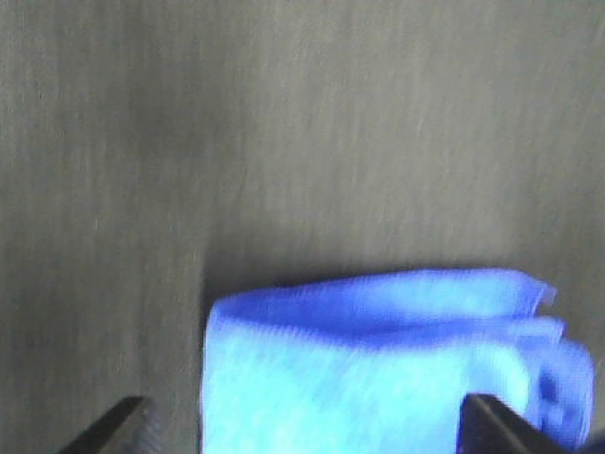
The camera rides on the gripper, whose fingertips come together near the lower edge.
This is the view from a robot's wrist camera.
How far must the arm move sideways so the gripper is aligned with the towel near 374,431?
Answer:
Right 28 millimeters
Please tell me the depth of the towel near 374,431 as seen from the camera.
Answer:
248 millimeters
